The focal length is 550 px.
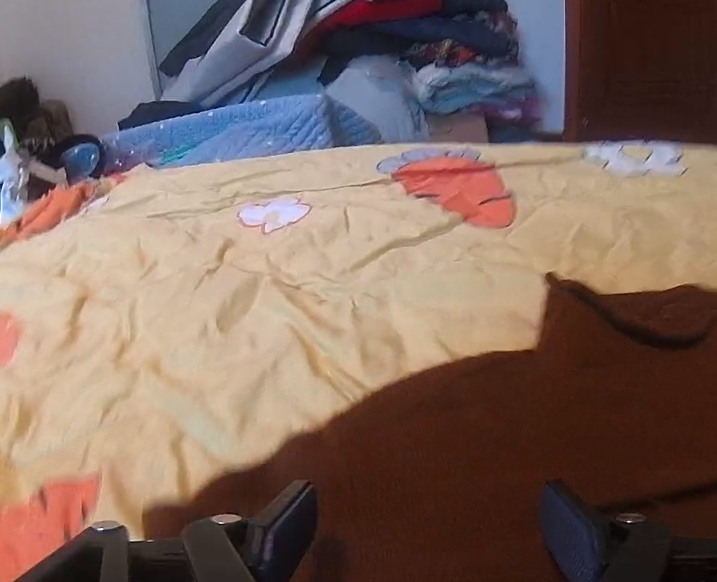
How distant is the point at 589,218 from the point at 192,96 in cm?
173.3

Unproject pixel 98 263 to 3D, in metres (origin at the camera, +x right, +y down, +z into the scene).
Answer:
(-0.187, -0.024, 0.362)

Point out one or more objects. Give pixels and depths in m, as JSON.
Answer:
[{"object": "brown sweater", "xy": [693, 429], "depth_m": 0.166}, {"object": "yellow bedspread", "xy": [218, 327], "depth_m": 0.267}]

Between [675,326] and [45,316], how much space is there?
359mm

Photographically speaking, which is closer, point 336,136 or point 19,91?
point 336,136

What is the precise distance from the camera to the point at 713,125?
213.7cm

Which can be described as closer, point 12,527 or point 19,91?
point 12,527

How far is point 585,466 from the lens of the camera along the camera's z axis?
0.535ft

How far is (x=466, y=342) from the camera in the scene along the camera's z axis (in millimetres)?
233

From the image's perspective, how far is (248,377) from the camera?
23.2cm

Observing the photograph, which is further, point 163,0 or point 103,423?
point 163,0

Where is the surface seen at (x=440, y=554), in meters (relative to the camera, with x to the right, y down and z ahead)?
(0.023, 0.077, 0.146)

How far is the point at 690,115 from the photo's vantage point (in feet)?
7.016

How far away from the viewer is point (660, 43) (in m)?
2.015

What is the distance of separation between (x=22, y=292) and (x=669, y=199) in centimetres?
47.2

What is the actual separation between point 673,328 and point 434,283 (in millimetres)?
121

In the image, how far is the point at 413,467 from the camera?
0.581 ft

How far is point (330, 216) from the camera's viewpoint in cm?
36.6
